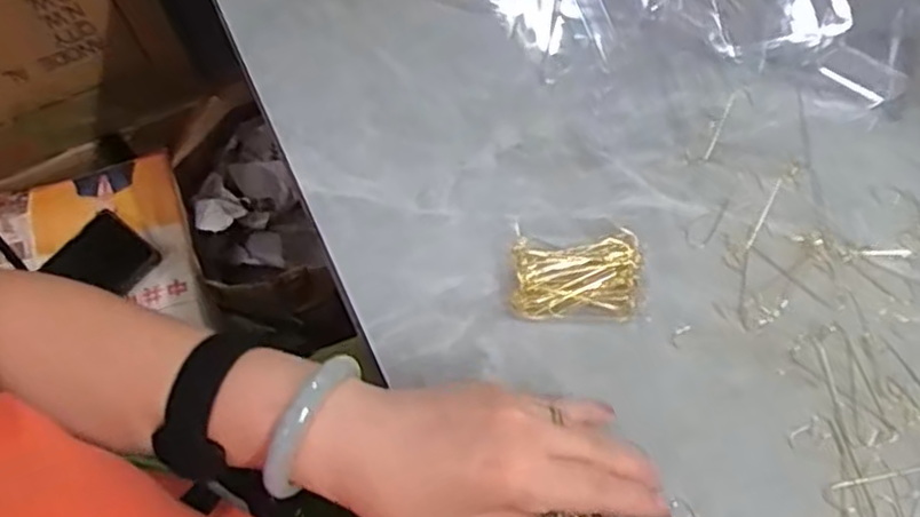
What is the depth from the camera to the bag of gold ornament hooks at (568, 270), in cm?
41.7
